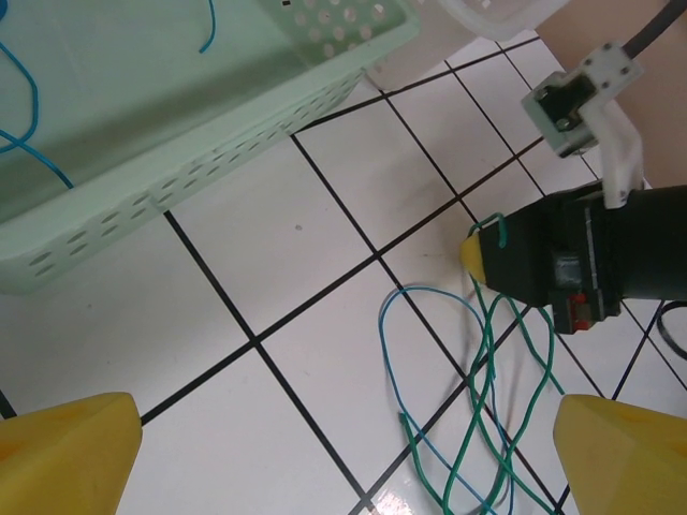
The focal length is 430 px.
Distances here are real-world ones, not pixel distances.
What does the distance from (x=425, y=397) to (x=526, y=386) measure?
88 mm

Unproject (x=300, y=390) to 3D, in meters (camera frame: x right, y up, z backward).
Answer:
(-0.022, -0.069, -0.224)

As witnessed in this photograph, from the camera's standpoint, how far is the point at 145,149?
0.23 m

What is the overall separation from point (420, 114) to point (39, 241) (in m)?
0.30

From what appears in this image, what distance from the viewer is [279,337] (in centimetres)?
22.9

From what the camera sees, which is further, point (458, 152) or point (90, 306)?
point (458, 152)

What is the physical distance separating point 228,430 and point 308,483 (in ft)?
0.16

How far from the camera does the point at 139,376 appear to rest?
0.634 feet

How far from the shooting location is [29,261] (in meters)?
0.15

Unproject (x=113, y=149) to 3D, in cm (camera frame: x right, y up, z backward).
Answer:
(-12.1, 5.8, -22.3)

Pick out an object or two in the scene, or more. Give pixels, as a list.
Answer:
- blue cable [433, 290]

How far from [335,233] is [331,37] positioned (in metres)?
0.14

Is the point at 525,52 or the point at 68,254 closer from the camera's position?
the point at 68,254

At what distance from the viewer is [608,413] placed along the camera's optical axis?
0.262 feet

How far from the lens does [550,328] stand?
1.067 ft

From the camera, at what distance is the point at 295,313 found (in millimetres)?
238

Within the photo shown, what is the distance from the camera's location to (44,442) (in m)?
0.07

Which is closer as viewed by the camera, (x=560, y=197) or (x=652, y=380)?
(x=560, y=197)
